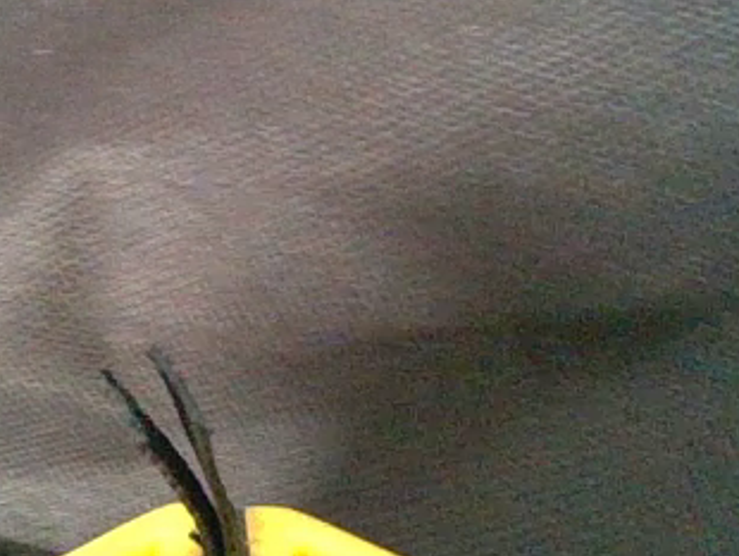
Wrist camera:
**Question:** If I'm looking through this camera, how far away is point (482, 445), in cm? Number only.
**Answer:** 11.5

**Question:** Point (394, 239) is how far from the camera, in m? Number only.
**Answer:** 0.113

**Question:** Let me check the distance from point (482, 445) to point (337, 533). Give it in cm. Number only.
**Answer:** 3.3

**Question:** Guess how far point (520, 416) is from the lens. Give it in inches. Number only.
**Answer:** 4.5

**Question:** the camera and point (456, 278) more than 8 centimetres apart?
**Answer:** yes

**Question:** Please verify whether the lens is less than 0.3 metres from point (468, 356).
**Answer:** yes

